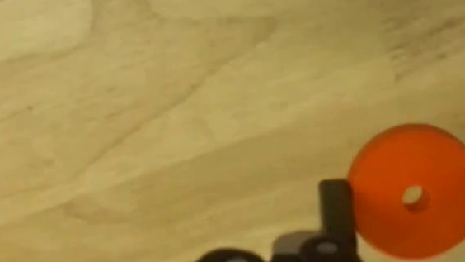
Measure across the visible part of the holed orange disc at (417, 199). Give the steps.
True size ≈ 3.6 cm
Endpoints: (406, 125), (427, 257)
Size in the image = √((427 - 406)² + (257 - 125)²) = 134 px
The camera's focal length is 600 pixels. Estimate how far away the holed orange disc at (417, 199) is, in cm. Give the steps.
Depth = focal length × true size / size in the image = 600 × 3.6 / 134 = 16.1 cm
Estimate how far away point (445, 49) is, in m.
0.211
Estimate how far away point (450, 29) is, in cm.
20.9
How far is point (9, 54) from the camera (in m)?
0.221
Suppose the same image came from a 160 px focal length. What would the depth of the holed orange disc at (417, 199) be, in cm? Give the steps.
Depth = focal length × true size / size in the image = 160 × 3.6 / 134 = 4.3 cm
